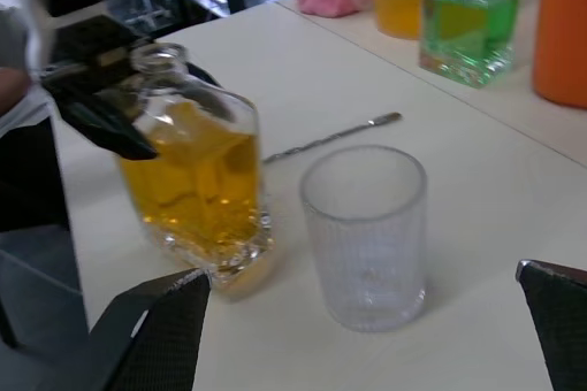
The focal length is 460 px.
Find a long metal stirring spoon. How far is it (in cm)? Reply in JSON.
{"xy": [395, 116], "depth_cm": 45.6}
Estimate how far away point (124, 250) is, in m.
0.36
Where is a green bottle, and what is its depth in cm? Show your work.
Pixel: (469, 8)
Opposite edges: (423, 24), (512, 33)
Apparent span = √((512 - 423)² + (33 - 24)²) = 89 px
Physical span ≈ 9.2 cm
Depth = focal length · physical span / apparent span = 460 · 9.2 / 89 = 47.6 cm
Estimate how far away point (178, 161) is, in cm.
26.1
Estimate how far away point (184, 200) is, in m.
0.28
